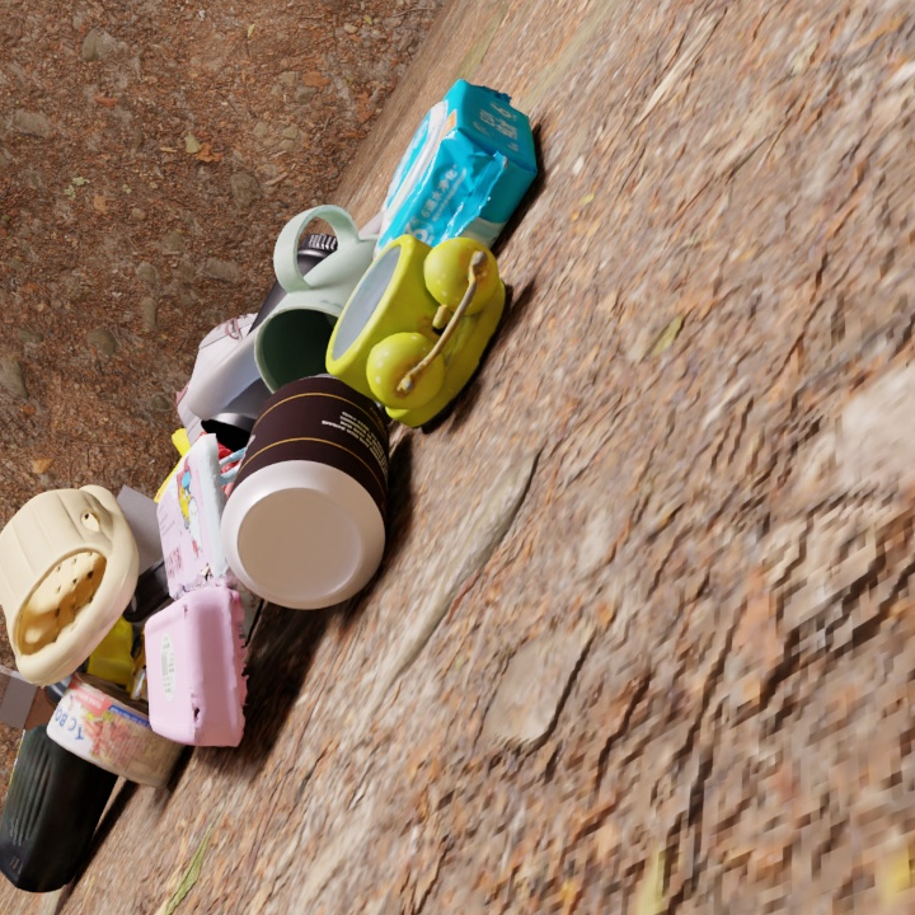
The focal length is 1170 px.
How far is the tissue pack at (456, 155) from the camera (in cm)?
66.2
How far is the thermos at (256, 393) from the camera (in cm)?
93.7
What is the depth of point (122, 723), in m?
0.722
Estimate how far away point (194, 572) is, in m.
0.609
